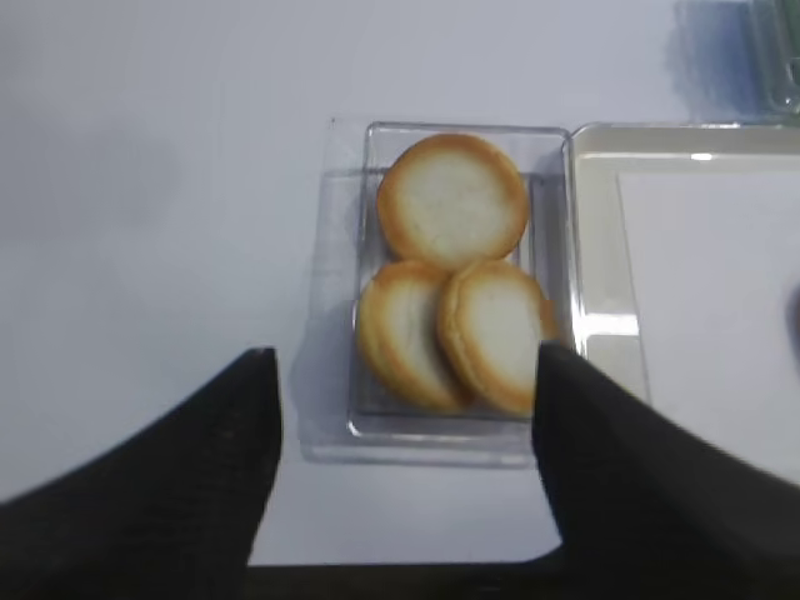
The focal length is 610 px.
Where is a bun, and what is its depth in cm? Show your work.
Pixel: (454, 211)
Edges: (380, 220), (521, 182)
Span in pixels = sqrt((521 - 380)^2 + (220 - 182)^2) = 146 px
Real span: about 9.2 cm
Distance from the camera = focal length * real span / span in pixels = 610 * 9.2 / 146 = 38.4 cm
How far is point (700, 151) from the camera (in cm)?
43.5
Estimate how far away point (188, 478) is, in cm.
7.4
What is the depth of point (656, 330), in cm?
39.7
